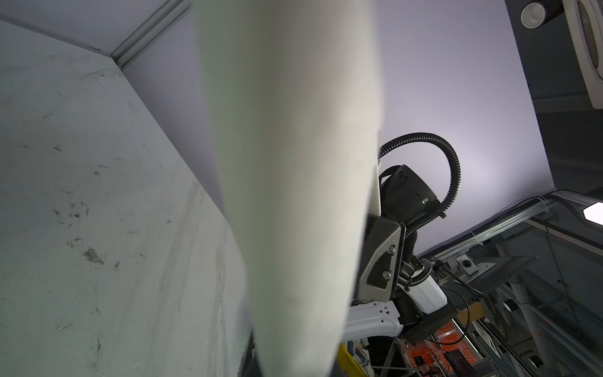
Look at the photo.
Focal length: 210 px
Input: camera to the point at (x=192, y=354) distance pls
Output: 0.354 metres.
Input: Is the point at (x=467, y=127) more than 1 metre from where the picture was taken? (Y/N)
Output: N.
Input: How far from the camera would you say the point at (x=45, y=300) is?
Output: 0.238 metres.
